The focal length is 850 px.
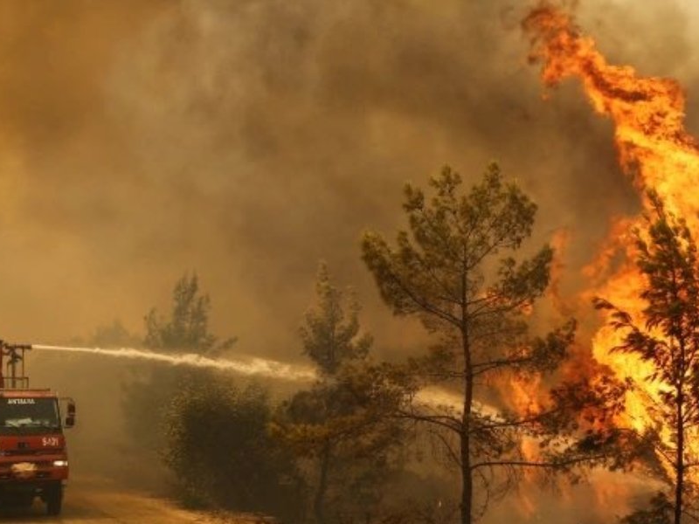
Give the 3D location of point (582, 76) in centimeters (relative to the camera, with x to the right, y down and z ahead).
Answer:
(963, -767, 3448)

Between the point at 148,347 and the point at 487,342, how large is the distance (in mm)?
41761

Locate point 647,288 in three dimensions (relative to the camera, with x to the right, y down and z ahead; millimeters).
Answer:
(4834, 433, 13451)

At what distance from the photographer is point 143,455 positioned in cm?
4929

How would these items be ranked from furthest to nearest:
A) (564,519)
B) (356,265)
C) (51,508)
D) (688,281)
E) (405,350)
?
(356,265) → (405,350) → (564,519) → (51,508) → (688,281)

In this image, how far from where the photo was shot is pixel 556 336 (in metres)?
16.1

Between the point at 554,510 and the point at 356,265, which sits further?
the point at 356,265

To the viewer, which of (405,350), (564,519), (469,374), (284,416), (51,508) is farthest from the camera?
(405,350)

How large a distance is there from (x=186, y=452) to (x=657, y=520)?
22454 mm

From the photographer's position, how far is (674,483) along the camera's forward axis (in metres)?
13.6

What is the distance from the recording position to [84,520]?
78.5 ft

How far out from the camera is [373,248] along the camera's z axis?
647 inches

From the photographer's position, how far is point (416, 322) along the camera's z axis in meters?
56.9

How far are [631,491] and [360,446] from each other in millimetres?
21853

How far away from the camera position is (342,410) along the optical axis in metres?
28.6

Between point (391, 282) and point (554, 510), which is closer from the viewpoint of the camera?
point (391, 282)

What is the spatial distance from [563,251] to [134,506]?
2576 centimetres

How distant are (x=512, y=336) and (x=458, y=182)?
3275mm

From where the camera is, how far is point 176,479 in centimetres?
3769

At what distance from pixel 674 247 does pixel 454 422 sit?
5775 mm

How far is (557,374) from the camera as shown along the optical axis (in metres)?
43.3

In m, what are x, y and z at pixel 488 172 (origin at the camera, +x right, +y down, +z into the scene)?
(2.75, -1.77, 16.58)

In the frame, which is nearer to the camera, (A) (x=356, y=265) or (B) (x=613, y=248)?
(B) (x=613, y=248)
